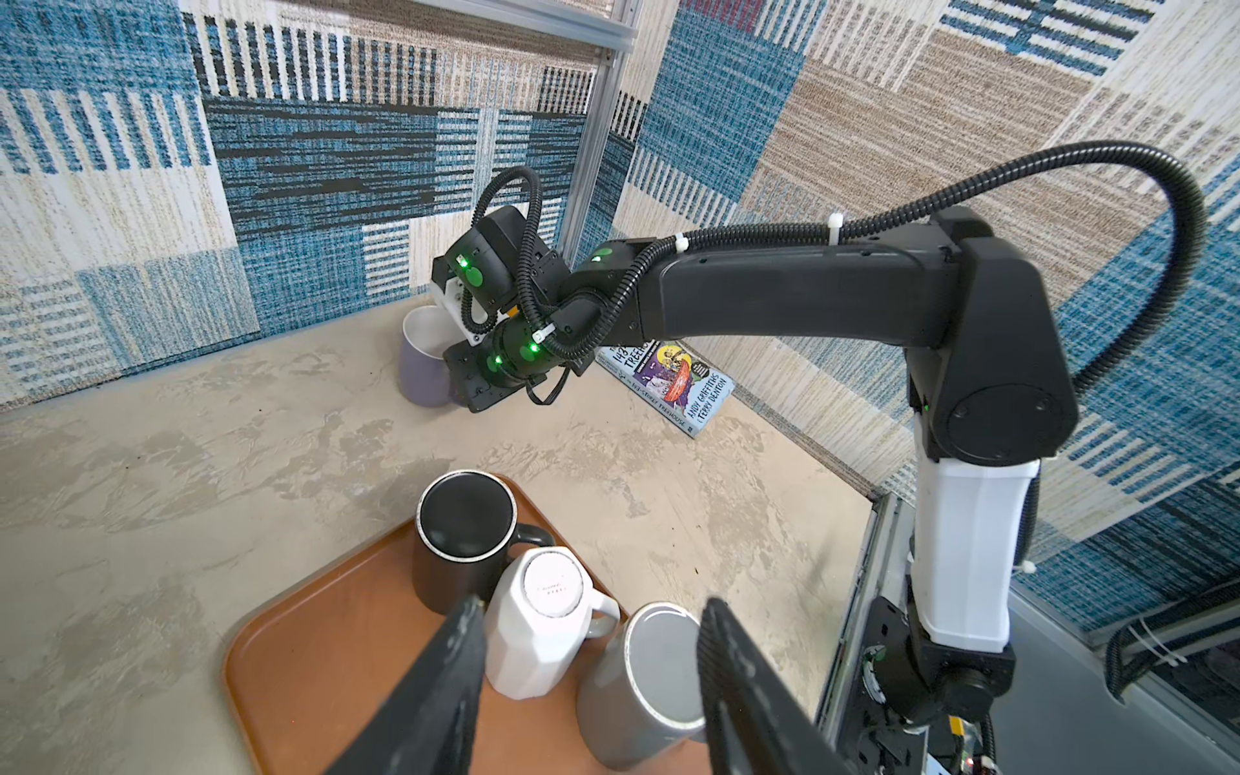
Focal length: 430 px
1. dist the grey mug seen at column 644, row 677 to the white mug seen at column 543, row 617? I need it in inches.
3.1 in or so.
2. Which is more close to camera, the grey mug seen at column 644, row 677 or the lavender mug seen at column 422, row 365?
The grey mug sits closer.
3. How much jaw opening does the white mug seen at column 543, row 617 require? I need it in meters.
I'd estimate 0.073 m.
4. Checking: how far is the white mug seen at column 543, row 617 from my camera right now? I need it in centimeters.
The depth is 30.3 cm.
